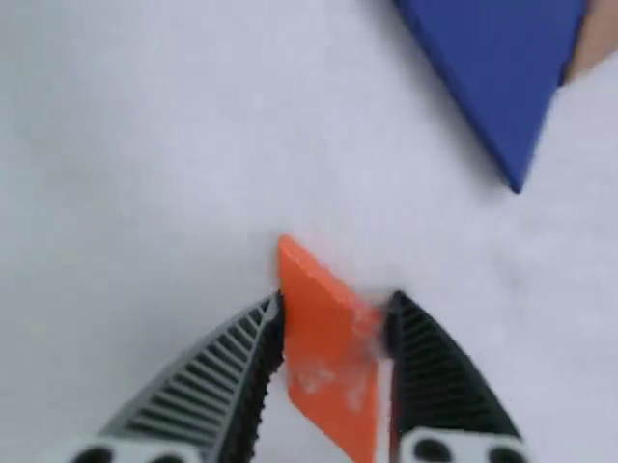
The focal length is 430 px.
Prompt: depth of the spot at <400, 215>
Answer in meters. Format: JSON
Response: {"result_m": 0.109}

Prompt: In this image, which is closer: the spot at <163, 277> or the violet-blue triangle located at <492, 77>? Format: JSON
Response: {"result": "violet-blue triangle located at <492, 77>"}

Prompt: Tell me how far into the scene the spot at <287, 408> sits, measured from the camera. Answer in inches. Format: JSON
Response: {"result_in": 5.4}

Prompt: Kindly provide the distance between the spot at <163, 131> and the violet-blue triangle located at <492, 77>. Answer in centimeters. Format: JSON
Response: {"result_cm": 8.0}

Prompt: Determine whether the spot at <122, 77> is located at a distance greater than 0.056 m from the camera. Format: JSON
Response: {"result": true}

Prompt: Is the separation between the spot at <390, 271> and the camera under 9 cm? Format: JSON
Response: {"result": false}

